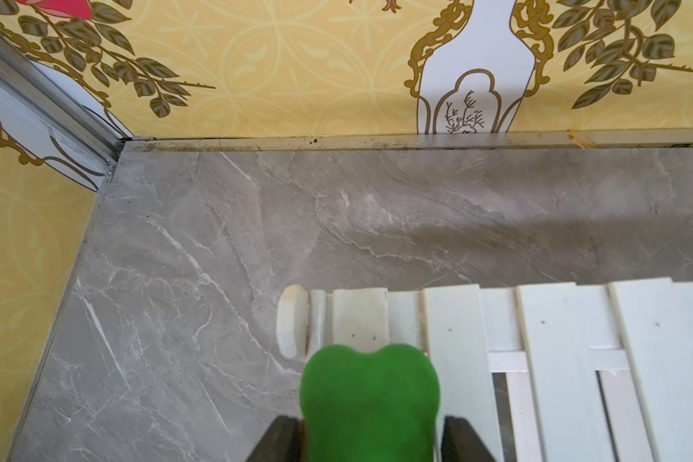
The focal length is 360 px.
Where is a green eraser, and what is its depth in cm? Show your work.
Location: (370, 396)
Endpoints: (306, 456), (433, 455)
Size in pixels = √((433 - 306)² + (456 - 455)²) = 127 px
Real size ≈ 3.0 cm
Depth = focal length · real size / size in pixels = 360 · 3.0 / 127 = 8.5 cm
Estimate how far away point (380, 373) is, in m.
0.09
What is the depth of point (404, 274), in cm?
42.1
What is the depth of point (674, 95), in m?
0.42
